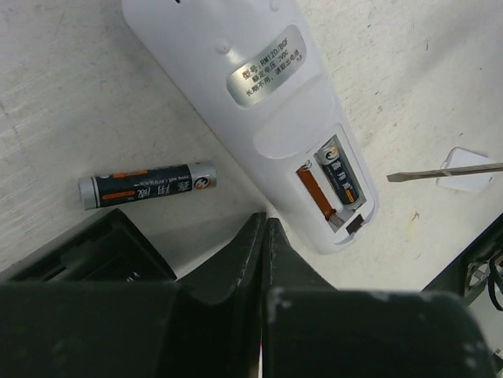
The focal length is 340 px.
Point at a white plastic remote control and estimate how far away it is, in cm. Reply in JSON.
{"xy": [253, 84], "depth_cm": 9.8}
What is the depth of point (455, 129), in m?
0.213
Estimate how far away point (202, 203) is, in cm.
13.2
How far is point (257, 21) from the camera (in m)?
0.089
